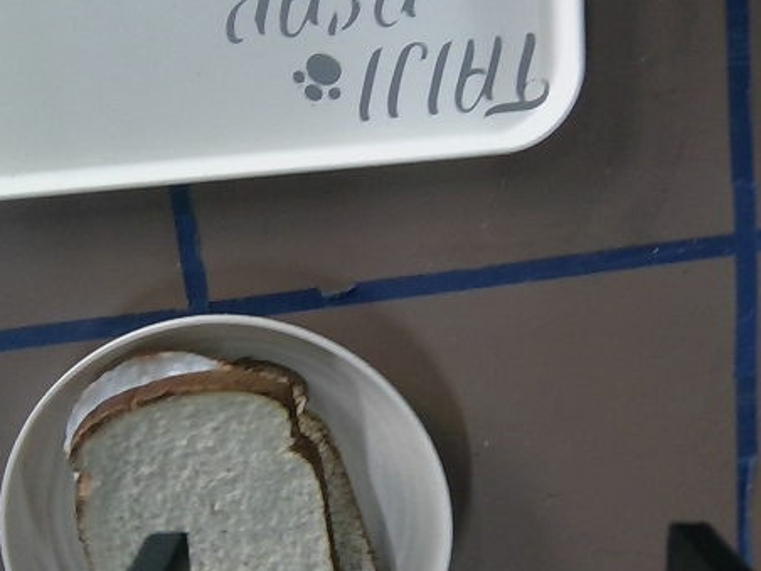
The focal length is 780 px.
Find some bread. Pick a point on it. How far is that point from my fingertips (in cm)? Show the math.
Where the fingertips would meet: at (422, 543), depth ≈ 16.0 cm
Bread: at (206, 447), depth ≈ 31.1 cm
Forward = object depth − fingertip depth = 31.1 − 16.0 = 15.1 cm
Right of the fingertips ≈ -7.5 cm
Down from the fingertips ≈ 1.6 cm
Distance = √(forward² + right² + down²) = √(15.1² + (-7.5)² + 1.6²) = 16.9 cm
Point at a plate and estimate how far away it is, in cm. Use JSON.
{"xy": [386, 447], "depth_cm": 35.1}
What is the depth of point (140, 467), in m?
0.312
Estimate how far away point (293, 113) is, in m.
0.332
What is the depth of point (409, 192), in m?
0.340
